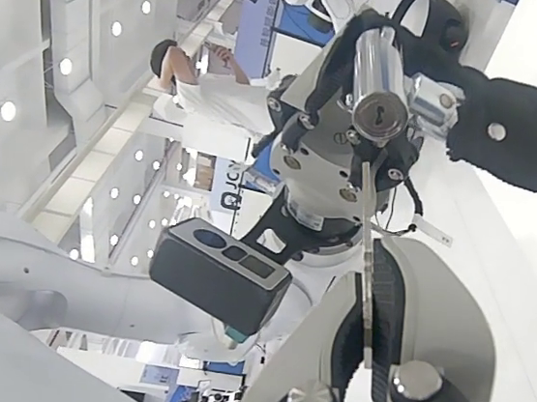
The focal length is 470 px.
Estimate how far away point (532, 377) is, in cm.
122.7
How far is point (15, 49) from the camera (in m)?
4.379
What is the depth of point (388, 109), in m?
0.167
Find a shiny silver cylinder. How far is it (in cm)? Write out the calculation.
Location: (379, 99)
Endpoints: (353, 86), (404, 86)
Apparent size = 404 - 353 = 51 px
True size ~ 1.9 cm
Depth = focal length * true size / apparent size = 470 * 1.9 / 51 = 17.5 cm
